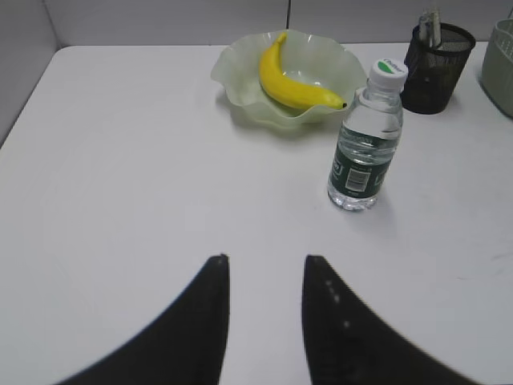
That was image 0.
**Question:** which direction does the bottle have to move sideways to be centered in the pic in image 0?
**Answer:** left

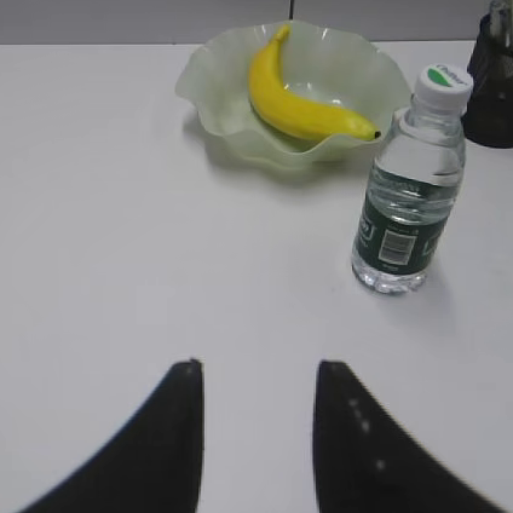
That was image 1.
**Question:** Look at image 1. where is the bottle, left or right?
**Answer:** right

